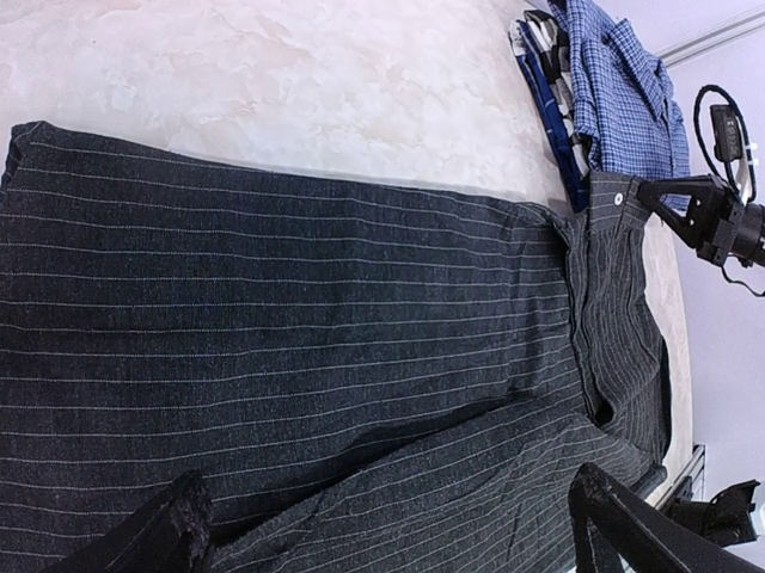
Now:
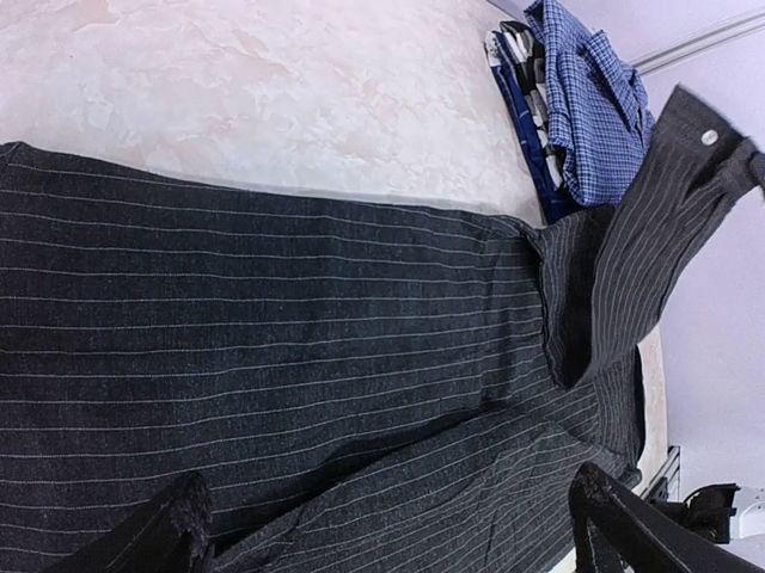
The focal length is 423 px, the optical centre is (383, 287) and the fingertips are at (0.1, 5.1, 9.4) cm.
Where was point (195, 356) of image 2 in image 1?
[216, 336]
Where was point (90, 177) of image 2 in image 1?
[112, 156]
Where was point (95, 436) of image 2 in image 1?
[111, 416]
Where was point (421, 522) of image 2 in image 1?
[444, 513]
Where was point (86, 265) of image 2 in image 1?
[107, 243]
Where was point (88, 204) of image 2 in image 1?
[110, 182]
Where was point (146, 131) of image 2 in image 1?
[169, 114]
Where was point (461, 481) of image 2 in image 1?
[486, 472]
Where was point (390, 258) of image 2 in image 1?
[416, 242]
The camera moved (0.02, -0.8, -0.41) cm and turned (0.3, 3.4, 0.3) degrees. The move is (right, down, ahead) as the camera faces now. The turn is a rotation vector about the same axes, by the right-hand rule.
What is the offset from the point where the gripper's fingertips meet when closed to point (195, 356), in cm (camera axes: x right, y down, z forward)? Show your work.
In image 1: (216, 336)
Lens distortion: too large to triangulate
Estimated depth ≈ 18.2 cm
Right of the camera ≈ -8.8 cm
Down from the camera ≈ 3.2 cm
From the fingertips = (right, down, depth) - fingertips = (-8.8, 3.2, 18.2) - (0.1, 5.1, 9.4) = (-8.9, -1.9, 8.8) cm
Between the fingers? no
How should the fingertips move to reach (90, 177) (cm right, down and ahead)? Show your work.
In image 1: (112, 156)
Lens distortion: too large to triangulate
Estimated depth ≈ 15.5 cm
Right of the camera ≈ -13.3 cm
Down from the camera ≈ -5.0 cm
From the fingertips = (right, down, depth) - fingertips = (-13.3, -5.0, 15.5) - (0.1, 5.1, 9.4) = (-13.4, -10.1, 6.1) cm
Between the fingers? no
